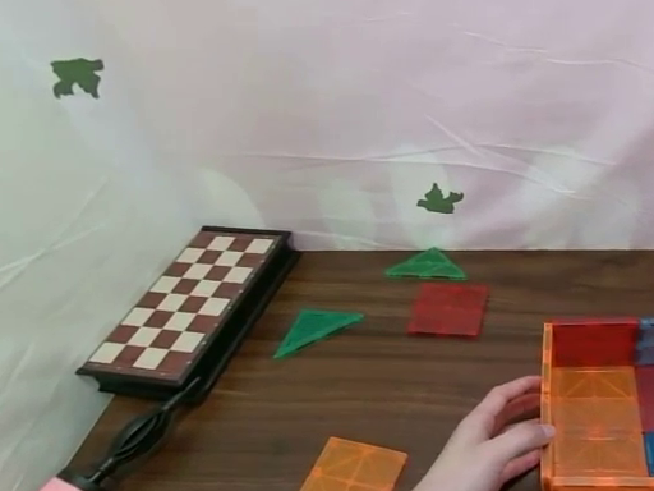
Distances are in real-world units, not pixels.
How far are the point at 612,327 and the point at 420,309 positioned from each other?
22.1cm

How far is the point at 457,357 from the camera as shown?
22.00 inches

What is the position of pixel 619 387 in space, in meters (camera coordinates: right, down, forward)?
(0.253, 0.138, 0.469)

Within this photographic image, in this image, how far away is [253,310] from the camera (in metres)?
0.68

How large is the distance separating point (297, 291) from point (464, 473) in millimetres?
378

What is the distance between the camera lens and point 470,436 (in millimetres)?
394

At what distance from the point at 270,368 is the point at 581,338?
0.32 metres

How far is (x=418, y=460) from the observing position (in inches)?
19.05

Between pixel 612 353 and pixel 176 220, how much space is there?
0.49 m

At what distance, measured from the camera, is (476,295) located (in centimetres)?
61.5

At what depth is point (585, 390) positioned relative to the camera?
480 mm

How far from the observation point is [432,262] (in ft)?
2.20

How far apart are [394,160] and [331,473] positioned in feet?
1.09

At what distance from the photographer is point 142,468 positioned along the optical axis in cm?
57.1

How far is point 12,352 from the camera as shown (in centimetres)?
57.6

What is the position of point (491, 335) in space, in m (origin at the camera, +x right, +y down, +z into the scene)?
(0.157, 0.097, 0.561)

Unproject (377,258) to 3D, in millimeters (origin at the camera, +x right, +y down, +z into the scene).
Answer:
(58, 17, 712)
